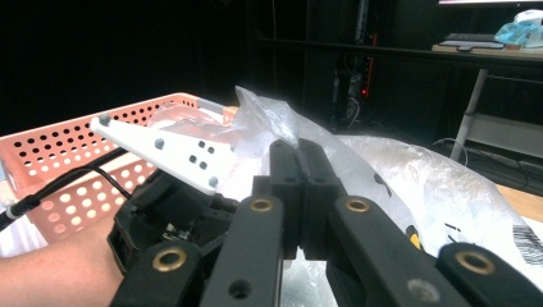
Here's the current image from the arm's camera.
Operator: Okay, the point at (288, 14) versus the point at (80, 134): which one's closer to the camera?
A) the point at (288, 14)
B) the point at (80, 134)
Robot: B
Operator: What's the distance to the point at (497, 70) from the camera position?
A) 41 centimeters
B) 73 centimeters
C) 129 centimeters
Robot: C
Operator: Estimate the real-world distance between the point at (514, 102) and the point at (229, 78).
A) 133 centimeters
B) 220 centimeters
Robot: A
Operator: Tell me how far it is between the point at (497, 70) and the point at (542, 123).
A) 3 centimeters
B) 30 centimeters
C) 14 centimeters
D) 6 centimeters
Robot: B
